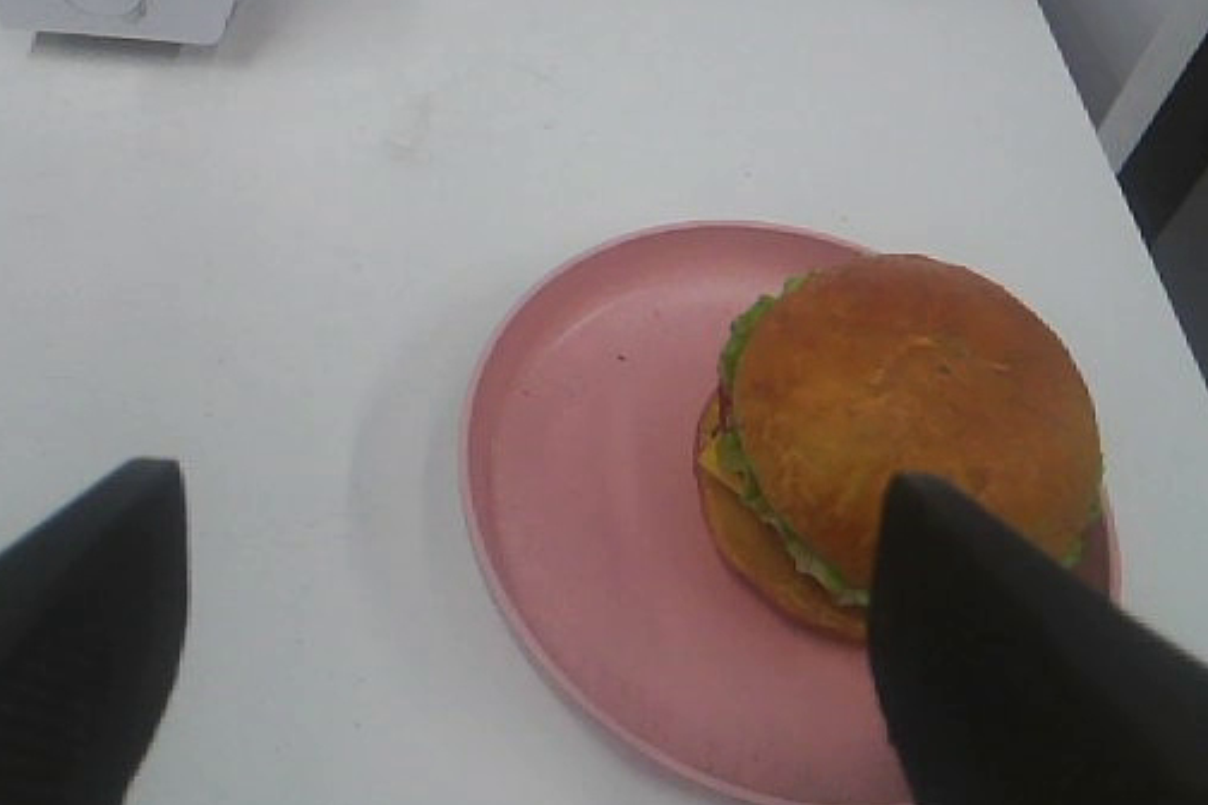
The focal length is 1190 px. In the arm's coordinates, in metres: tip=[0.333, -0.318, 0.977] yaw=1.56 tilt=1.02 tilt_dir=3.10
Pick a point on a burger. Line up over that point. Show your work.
Burger: at (904, 427)
Where the gripper would land: below the image
Gap right in the image ~ 0.103 m
Gap up in the image ~ 0.099 m
Image right, in the arm's axes = (cos(yaw), sin(yaw)) = (cos(1.56), sin(1.56)) = (0.011, 1.000)
Image up, in the arm's axes = (-sin(yaw), cos(yaw)) = (-1.000, 0.011)
Move = gap right * image right + gap up * image up = 0.103 * (0.011, 1.000) + 0.099 * (-1.000, 0.011) = (-0.098, 0.104) m
Goal = tip + move = (0.333, -0.318) + (-0.098, 0.104) = (0.235, -0.214) m
Distance to move = sqrt((-0.098)**2 + 0.104**2) = 0.143 m
Lined up already (within 0.02 m)? 0.143 >= 0.02, so no
